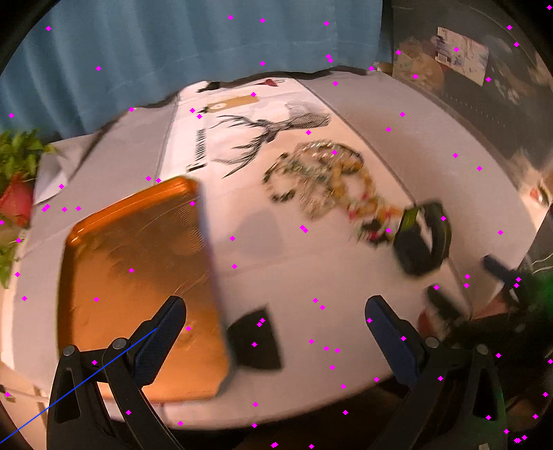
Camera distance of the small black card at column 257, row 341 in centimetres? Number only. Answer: 16.2
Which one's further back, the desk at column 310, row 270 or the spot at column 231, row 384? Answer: desk at column 310, row 270
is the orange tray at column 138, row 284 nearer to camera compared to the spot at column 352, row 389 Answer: No
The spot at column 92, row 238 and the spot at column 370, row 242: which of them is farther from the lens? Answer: spot at column 92, row 238
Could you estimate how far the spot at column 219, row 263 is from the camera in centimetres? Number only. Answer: 20.1
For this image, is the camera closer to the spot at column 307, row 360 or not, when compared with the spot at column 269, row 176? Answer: Yes
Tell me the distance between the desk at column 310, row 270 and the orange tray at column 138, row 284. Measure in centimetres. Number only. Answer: 18.3
